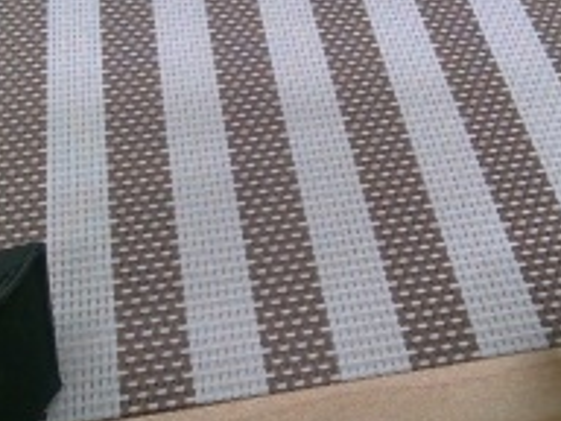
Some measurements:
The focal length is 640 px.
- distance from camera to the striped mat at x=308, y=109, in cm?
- Maybe 12cm.
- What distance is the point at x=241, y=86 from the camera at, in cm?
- Maybe 13cm.
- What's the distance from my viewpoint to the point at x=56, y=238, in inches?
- Looks like 4in.
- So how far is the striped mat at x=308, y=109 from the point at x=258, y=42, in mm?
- They're about 20mm apart.
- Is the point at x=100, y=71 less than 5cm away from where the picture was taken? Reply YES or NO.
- NO
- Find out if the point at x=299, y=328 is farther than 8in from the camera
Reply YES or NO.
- NO
